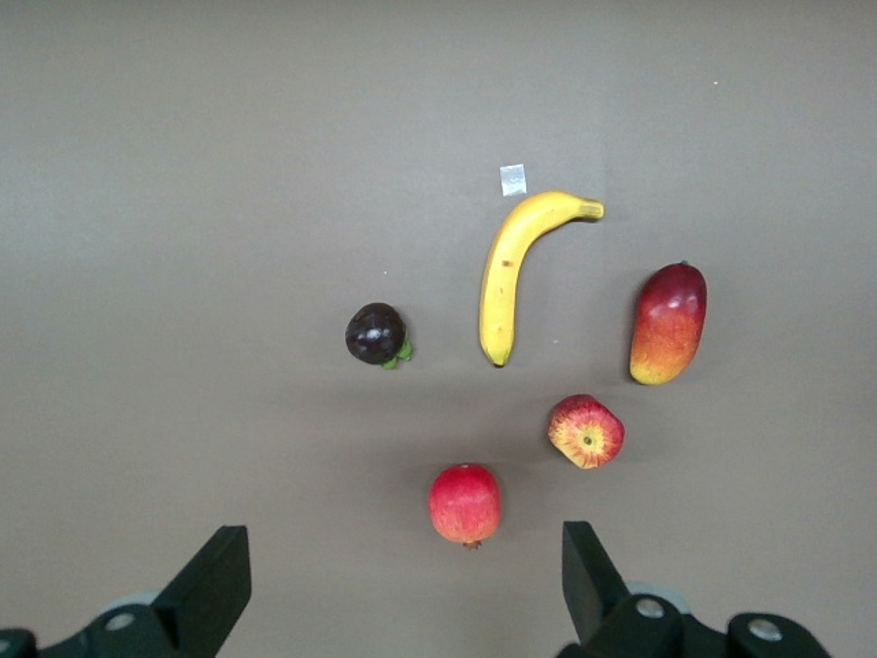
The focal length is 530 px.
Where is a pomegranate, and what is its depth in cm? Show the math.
Location: (463, 494)
Edge pixels: (465, 464), (465, 546)
Size in pixels = 546 - 464 = 82 px
Physical size ≈ 8.0 cm
Depth = focal length · physical size / size in pixels = 530 · 8.0 / 82 = 51.7 cm
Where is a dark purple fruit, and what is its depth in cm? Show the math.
Location: (376, 336)
Edge pixels: (346, 335), (406, 335)
Size in pixels = 406 - 346 = 60 px
Physical size ≈ 5.9 cm
Depth = focal length · physical size / size in pixels = 530 · 5.9 / 60 = 52.1 cm
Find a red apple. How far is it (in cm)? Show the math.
Location: (585, 431)
Edge pixels: (558, 404), (612, 458)
Size in pixels = √((612 - 558)² + (458 - 404)²) = 76 px
Physical size ≈ 7.3 cm
Depth = focal length · physical size / size in pixels = 530 · 7.3 / 76 = 50.9 cm
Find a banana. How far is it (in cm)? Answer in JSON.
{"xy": [546, 211], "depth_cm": 50.1}
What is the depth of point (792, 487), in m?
0.56
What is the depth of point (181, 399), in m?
0.60
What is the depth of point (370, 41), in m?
0.53
